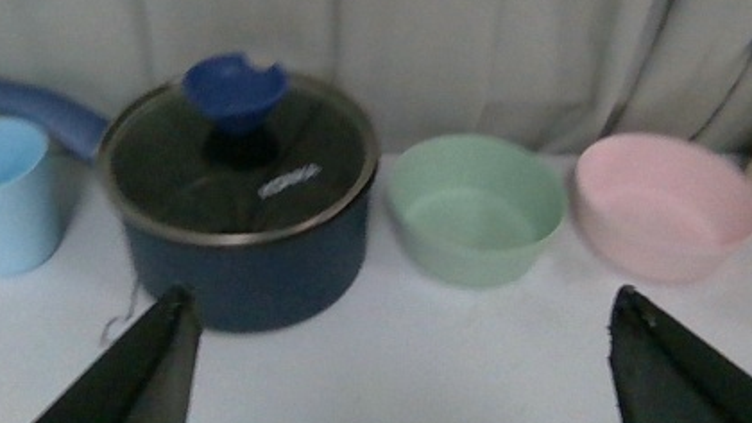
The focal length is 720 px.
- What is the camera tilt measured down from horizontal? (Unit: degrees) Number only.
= 42
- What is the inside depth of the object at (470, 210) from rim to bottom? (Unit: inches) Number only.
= 1.8
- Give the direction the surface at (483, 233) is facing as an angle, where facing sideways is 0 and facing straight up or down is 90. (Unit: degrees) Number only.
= 80
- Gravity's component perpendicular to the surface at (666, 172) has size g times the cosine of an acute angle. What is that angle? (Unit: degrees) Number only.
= 54
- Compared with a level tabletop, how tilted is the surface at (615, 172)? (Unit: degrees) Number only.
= 63
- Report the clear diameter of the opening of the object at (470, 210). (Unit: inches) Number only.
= 4.4
